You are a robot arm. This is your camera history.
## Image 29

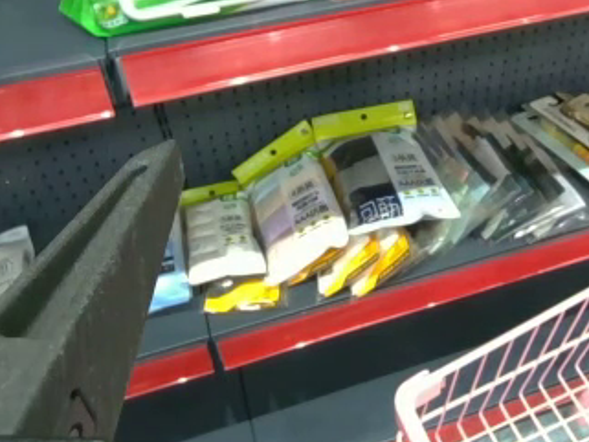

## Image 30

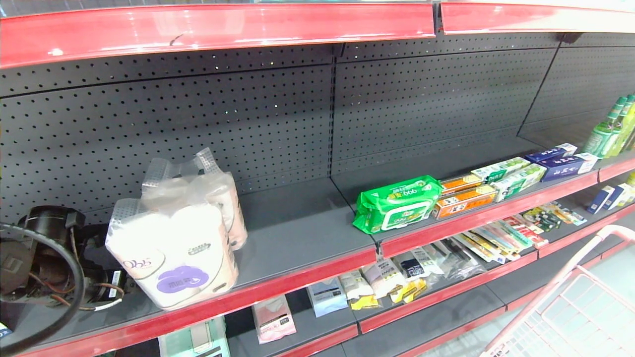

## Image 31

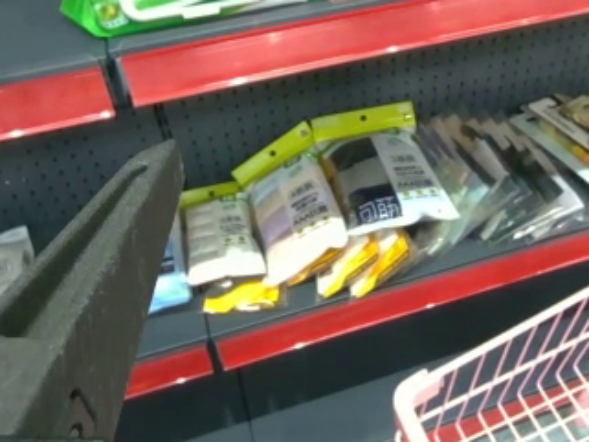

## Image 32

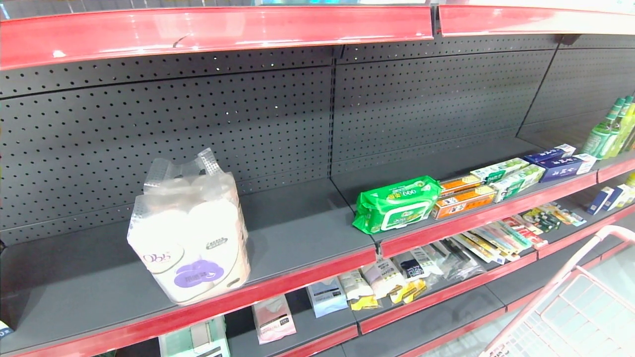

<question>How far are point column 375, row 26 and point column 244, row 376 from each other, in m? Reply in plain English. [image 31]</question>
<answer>The real-world distance between point column 375, row 26 and point column 244, row 376 is approximately 0.688m.</answer>
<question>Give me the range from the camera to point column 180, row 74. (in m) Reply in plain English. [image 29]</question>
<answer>The camera depth at point column 180, row 74 is 0.483m.</answer>
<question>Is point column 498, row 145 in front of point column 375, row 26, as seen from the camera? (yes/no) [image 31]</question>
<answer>no</answer>
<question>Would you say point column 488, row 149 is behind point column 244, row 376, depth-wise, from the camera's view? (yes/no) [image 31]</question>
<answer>no</answer>
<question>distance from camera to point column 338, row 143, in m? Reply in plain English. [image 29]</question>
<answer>Along the camera's viewing axis, point column 338, row 143 is 0.870m out.</answer>
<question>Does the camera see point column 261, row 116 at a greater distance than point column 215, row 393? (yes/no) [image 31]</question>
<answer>no</answer>
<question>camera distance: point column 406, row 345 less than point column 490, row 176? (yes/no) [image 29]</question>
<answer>no</answer>
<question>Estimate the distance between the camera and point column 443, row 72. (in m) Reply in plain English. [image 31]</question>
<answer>Point column 443, row 72 is at a depth of 0.918m.</answer>
